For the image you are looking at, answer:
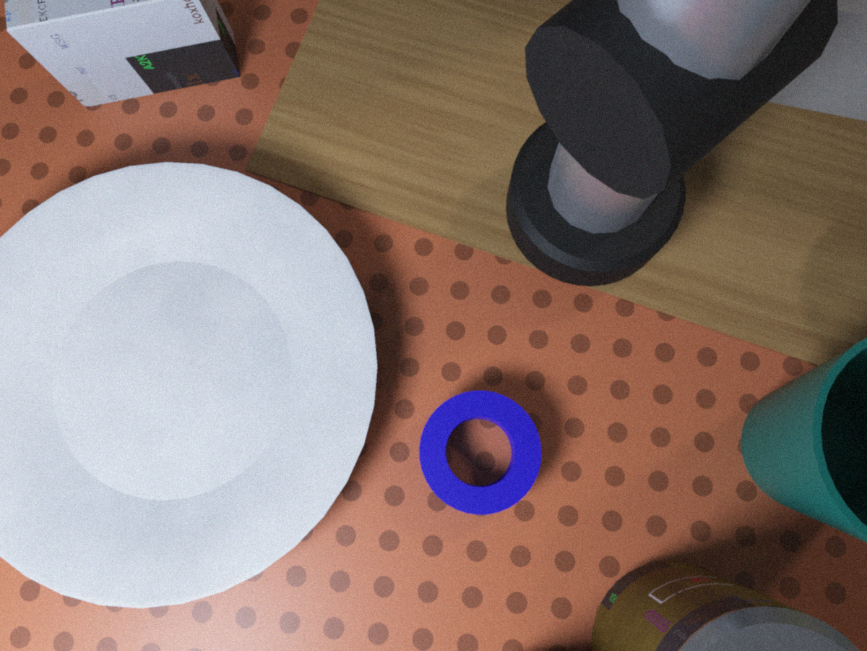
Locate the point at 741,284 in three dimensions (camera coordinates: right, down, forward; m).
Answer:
(0.155, -0.021, 0.350)

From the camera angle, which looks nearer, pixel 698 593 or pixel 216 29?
pixel 698 593

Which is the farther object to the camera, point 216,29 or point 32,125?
point 32,125

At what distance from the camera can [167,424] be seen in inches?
13.36

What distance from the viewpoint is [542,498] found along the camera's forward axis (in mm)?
333

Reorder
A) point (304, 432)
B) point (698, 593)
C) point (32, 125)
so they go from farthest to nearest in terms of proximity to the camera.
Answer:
point (32, 125) > point (304, 432) > point (698, 593)

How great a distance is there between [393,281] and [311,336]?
0.165 feet

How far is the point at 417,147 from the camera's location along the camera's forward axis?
0.37m

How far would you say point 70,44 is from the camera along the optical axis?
32.6cm

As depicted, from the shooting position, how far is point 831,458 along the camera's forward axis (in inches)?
12.97

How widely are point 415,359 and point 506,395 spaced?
4.8cm

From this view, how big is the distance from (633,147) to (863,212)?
0.22 metres

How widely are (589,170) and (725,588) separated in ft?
0.52

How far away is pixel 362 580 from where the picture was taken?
0.33 m

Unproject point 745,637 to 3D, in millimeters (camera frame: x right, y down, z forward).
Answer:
(98, 98, 217)

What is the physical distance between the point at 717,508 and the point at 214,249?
0.28 m

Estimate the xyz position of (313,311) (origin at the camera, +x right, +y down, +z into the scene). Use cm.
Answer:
(-5.9, -0.7, 34.1)

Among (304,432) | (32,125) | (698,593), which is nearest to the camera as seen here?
(698,593)

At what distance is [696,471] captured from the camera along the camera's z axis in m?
0.33

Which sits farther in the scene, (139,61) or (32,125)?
(32,125)

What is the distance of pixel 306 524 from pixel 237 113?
0.718 feet

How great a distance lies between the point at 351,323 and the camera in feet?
1.08

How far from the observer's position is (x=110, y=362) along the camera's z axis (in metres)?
0.35
